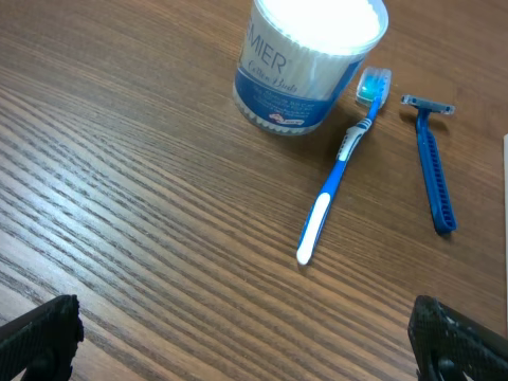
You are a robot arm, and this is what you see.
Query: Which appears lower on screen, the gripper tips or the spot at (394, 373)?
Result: The spot at (394, 373)
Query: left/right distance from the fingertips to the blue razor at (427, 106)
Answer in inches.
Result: 5.6in to the right
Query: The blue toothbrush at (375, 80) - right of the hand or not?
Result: Yes
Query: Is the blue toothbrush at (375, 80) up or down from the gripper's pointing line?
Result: Up
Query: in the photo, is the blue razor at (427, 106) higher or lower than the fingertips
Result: Higher
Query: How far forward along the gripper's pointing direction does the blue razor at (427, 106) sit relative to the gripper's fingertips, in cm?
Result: About 20.4cm
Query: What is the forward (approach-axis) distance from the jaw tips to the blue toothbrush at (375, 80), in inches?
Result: About 8.8in
